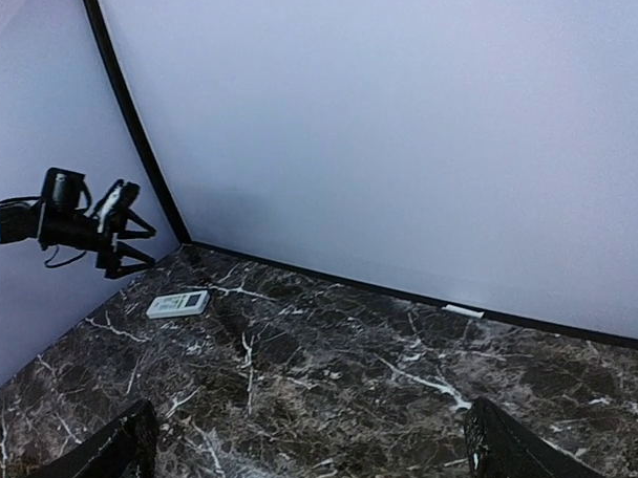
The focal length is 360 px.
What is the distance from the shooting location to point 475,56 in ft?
1.098

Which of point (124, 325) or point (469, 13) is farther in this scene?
point (124, 325)

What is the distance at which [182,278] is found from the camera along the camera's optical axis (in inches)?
31.47

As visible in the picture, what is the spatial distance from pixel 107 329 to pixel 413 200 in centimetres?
68.1

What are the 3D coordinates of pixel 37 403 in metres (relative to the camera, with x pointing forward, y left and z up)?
(0.510, 0.560, -0.327)

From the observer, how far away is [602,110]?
0.907 ft

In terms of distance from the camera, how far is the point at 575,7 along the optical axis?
9.42 inches

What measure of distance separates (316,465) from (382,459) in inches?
2.93

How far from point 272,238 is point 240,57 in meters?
0.372

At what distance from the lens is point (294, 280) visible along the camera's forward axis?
67.8cm

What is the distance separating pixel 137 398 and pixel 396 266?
18.80 inches

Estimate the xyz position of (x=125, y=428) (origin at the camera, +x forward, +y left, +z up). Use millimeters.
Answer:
(74, 49, -49)

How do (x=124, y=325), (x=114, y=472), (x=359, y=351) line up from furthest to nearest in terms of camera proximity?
1. (x=124, y=325)
2. (x=359, y=351)
3. (x=114, y=472)

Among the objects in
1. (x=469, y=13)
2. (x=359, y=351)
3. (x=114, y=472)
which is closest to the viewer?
(x=114, y=472)

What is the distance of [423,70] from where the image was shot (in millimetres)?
382

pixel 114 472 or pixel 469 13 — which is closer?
pixel 114 472

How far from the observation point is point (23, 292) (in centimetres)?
65.5

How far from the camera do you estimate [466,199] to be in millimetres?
440

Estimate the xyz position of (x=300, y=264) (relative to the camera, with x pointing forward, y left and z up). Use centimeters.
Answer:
(74.1, 3.8, -5.3)

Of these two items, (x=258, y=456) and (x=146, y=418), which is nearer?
(x=146, y=418)

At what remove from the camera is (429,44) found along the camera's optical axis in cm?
35.9

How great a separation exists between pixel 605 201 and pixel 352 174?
0.356 m

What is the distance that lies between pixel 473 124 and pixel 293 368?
0.400 metres
